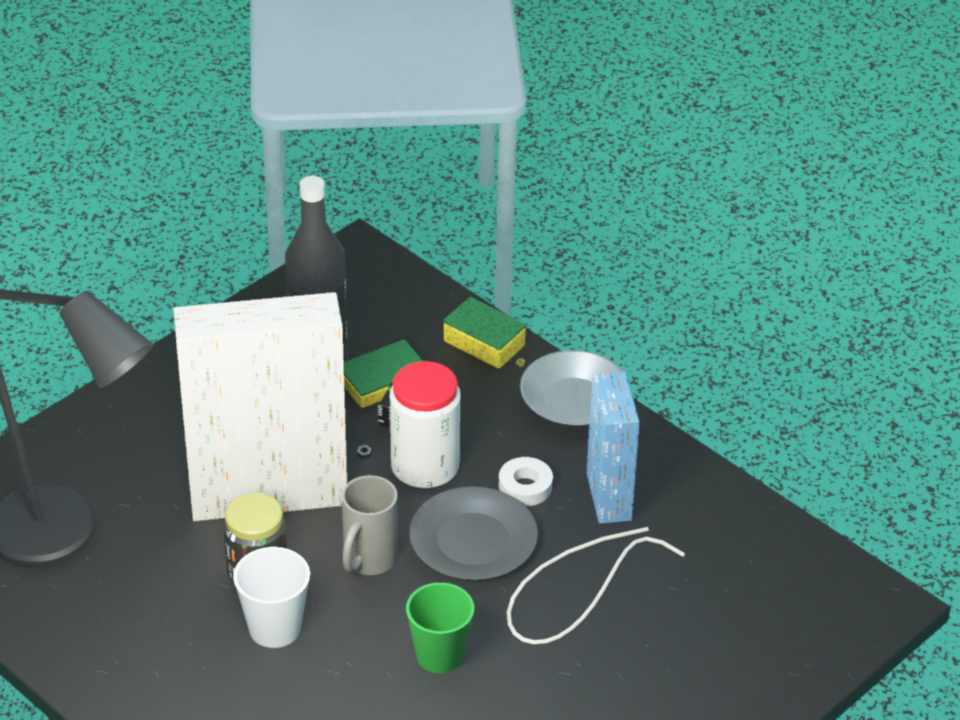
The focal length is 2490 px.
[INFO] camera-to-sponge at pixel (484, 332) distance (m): 3.27
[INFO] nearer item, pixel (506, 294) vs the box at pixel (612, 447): box at pixel (612, 447)
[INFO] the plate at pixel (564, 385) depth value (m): 3.25
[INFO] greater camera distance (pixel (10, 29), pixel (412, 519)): pixel (10, 29)
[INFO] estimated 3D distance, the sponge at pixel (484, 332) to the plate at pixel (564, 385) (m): 0.13
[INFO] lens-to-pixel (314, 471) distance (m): 3.04
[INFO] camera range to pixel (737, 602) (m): 2.98
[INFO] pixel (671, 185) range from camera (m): 4.57
